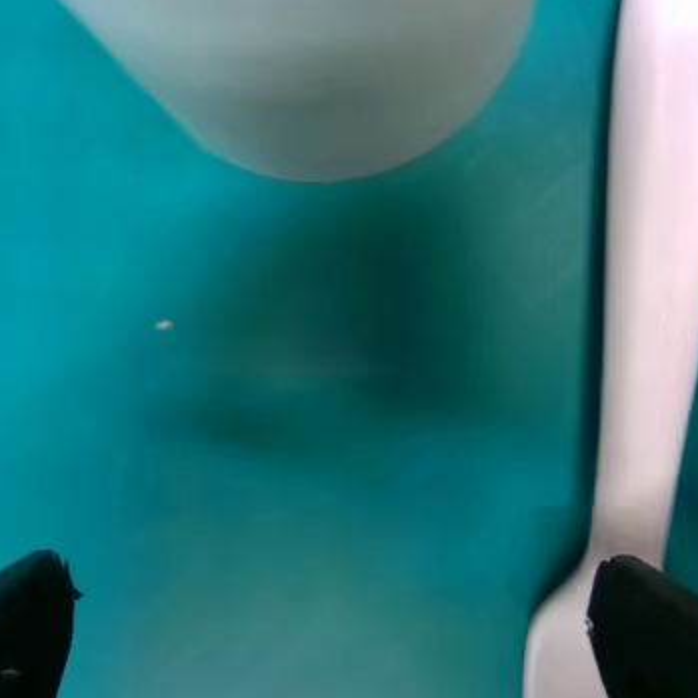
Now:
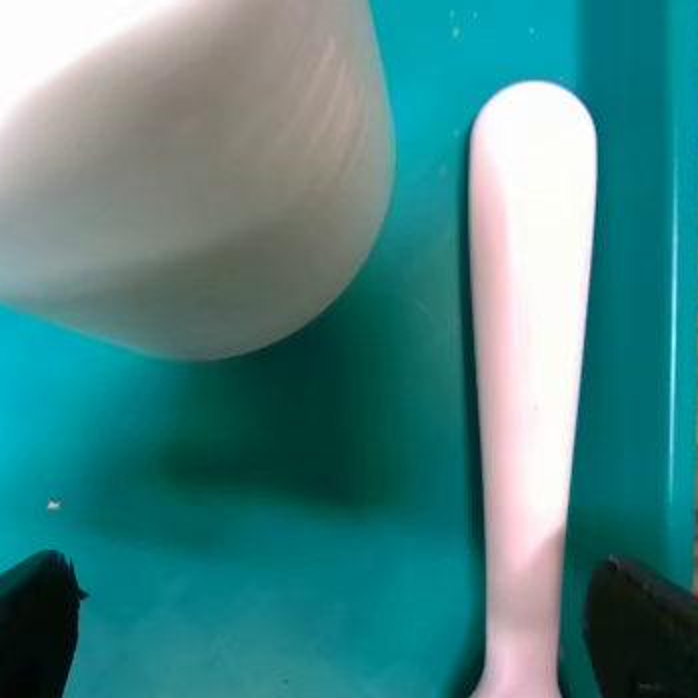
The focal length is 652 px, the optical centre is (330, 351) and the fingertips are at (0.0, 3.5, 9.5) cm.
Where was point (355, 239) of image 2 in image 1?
[494, 58]
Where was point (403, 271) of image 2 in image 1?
[546, 91]
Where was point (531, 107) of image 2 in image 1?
out of view
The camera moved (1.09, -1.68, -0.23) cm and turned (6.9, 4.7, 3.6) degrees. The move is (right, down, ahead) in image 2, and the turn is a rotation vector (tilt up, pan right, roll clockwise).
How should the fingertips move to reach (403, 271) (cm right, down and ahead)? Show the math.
Match in image 1: (546, 91)
Lens distortion: small
Corrected for the turn = (546, 91) rotated by (-6.9, -4.7, -3.6) degrees = (468, 172)
Shift in y = 172 − 271 = -99 px
Pixels from centre = 172 − 351 = -179 px
Depth = (focal length × move down − pixels from centre × move ahead) / shift = (652 × (-1.68) − (-179) × (-0.23)) / (-99) = (-1095.36 − 41.17) / (-99) = -1136.53 / (-99) = 11.5 cm
Right of the camera = (x − centre x) × depth / focal length = (403 − 330) × 11.5 / 652 = 1.3 cm
Down from the camera = (y − centre y) × depth / focal length = (271 − 351) × 11.5 / 652 = -1.4 cm
Offset = (right, down, depth) − fingertips = (1.3, -1.4, 11.5) − (0.0, 3.5, 9.5) = (1.3, -4.9, 2.0) cm
Between the fingers? no
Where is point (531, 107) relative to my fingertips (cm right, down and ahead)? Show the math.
Match in image 1: out of view, so can't triangulate
Depth by eye ≈ 11.2 cm
Right of the camera = (x − centre x) × depth / focal length = (531 − 330) × 11.2 / 652 = 3.5 cm
Down from the camera = (y − centre y) × depth / focal length = (107 − 351) × 11.2 / 652 = -4.2 cm
Offset = (right, down, depth) − fingertips = (3.5, -4.2, 11.2) − (0.0, 3.5, 9.5) = (3.5, -7.7, 1.7) cm
Between the fingers? no
